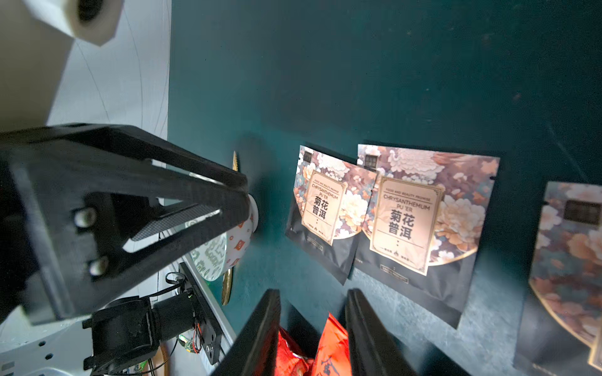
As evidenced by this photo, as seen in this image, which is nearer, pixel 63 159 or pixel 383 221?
pixel 63 159

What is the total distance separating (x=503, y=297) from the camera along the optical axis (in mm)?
109

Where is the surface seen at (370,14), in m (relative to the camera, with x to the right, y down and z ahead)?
(0.049, -0.118, 0.156)

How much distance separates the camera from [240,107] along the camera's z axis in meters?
0.284

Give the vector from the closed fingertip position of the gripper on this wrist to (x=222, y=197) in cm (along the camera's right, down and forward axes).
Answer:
(-4.1, -4.5, 0.8)

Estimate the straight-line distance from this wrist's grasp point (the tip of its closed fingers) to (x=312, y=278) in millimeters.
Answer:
110

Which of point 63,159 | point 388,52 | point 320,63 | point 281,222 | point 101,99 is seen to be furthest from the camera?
point 101,99

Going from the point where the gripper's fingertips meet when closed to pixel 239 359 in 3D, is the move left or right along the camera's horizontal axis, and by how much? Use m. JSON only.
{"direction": "left", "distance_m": 0.021}

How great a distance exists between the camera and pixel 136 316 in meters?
0.328

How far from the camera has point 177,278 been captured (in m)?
0.432

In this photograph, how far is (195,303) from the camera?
1.263 ft

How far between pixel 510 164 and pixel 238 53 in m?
0.308

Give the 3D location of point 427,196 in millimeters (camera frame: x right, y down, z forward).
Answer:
(77, 7, 132)

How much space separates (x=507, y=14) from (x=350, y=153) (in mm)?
108

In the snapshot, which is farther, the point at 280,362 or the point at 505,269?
the point at 280,362

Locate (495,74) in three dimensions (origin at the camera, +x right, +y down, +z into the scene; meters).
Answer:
(0.099, -0.054, 0.110)

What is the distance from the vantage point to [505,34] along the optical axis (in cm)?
10.7

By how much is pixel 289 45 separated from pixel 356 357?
0.240m

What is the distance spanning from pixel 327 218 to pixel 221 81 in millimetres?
266

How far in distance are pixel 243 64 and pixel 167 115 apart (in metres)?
0.375

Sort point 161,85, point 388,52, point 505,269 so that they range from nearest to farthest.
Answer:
point 505,269, point 388,52, point 161,85

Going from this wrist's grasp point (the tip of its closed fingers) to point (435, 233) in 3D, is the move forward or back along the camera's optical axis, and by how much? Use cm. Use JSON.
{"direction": "forward", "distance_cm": 3.4}

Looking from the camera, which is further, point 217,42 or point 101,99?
point 101,99

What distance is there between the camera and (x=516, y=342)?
0.347 feet

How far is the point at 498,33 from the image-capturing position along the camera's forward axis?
10.9 centimetres

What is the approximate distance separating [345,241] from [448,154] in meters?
0.093

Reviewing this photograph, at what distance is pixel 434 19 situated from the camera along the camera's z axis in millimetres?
128
